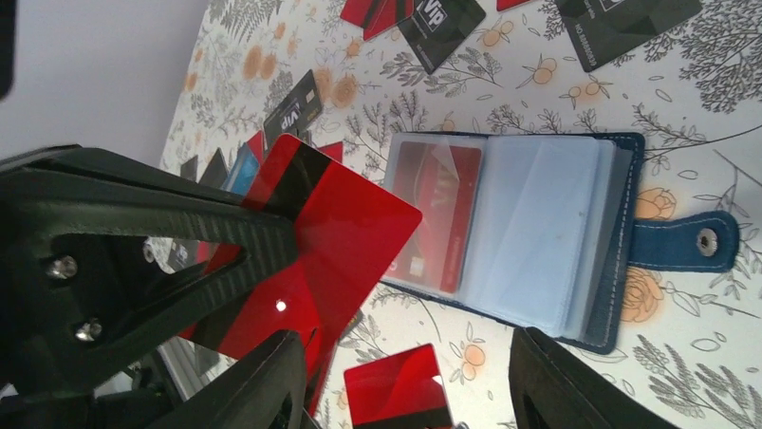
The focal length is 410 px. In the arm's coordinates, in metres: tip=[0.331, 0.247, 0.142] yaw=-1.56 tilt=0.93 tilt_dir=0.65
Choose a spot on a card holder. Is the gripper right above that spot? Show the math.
Card holder: pixel (688, 244)
Going straight down, the gripper lands at: (582, 329)
Gap right in the image: about 0.045 m
Gap up in the image: about 0.035 m
Image right, in the arm's axes = (cos(yaw), sin(yaw)) = (cos(-1.56), sin(-1.56)) = (0.011, -1.000)
Image up, in the arm's axes = (-sin(yaw), cos(yaw)) = (1.000, 0.011)
Move = gap right * image right + gap up * image up = 0.045 * (0.011, -1.000) + 0.035 * (1.000, 0.011) = (0.035, -0.045) m
Goal = tip + move = (0.331, 0.247) + (0.035, -0.045) = (0.366, 0.202) m
Distance to move = sqrt(0.035^2 + (-0.045)^2) = 0.057 m
Lined up (within 0.02 m)? 0.057 >= 0.02, so no
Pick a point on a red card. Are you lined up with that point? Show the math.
Red card: pixel (395, 390)
Going straight down, the gripper lands at: (582, 329)
Gap right in the image: about -0.124 m
Gap up in the image: about -0.042 m
Image right, in the arm's axes = (cos(yaw), sin(yaw)) = (cos(-1.56), sin(-1.56)) = (0.011, -1.000)
Image up, in the arm's axes = (-sin(yaw), cos(yaw)) = (1.000, 0.011)
Move = gap right * image right + gap up * image up = -0.124 * (0.011, -1.000) + (-0.042) * (1.000, 0.011) = (-0.043, 0.124) m
Goal = tip + move = (0.331, 0.247) + (-0.043, 0.124) = (0.288, 0.371) m
Distance to move = sqrt((-0.043)^2 + 0.124^2) = 0.131 m
Lined up (within 0.02 m)? 0.131 >= 0.02, so no
